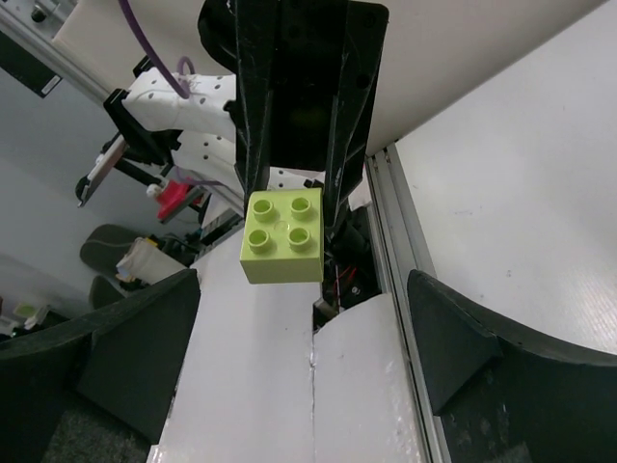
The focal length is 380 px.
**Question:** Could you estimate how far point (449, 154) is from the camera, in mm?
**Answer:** The depth is 630 millimeters.

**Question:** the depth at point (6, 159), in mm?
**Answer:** I'd estimate 2450 millimeters.

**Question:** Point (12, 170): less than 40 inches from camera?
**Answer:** no

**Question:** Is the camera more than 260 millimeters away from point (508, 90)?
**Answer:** yes

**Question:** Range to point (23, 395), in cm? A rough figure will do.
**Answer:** 6 centimeters from the camera.

